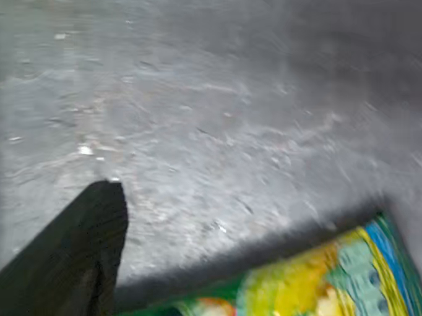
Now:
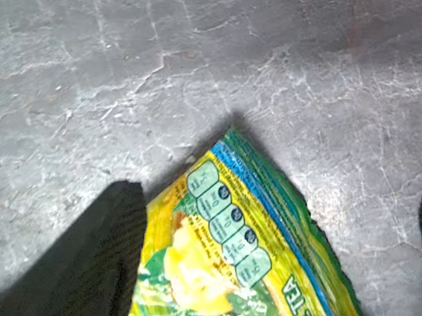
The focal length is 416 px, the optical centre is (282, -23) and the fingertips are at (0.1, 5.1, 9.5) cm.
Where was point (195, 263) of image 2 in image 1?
out of view
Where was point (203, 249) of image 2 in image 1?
out of view
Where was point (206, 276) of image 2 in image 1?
out of view
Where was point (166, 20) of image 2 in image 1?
[343, 86]
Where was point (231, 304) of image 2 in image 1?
out of view
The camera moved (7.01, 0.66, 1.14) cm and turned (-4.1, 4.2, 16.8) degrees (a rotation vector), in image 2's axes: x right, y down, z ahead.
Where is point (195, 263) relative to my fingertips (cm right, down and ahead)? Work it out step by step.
In image 1: out of view, so can't triangulate
Estimated depth ≈ 14.6 cm
Right of the camera ≈ -3.1 cm
Down from the camera ≈ 9.4 cm
Offset = (right, down, depth) − fingertips = (-3.1, 9.4, 14.6) − (0.1, 5.1, 9.5) = (-3.2, 4.3, 5.1) cm
Between the fingers? no
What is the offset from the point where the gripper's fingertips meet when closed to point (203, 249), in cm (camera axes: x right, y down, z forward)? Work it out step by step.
In image 1: out of view, so can't triangulate
Estimated depth ≈ 14.7 cm
Right of the camera ≈ -2.8 cm
Down from the camera ≈ 9.0 cm
Offset = (right, down, depth) − fingertips = (-2.8, 9.0, 14.7) − (0.1, 5.1, 9.5) = (-2.9, 3.9, 5.2) cm
Between the fingers? no
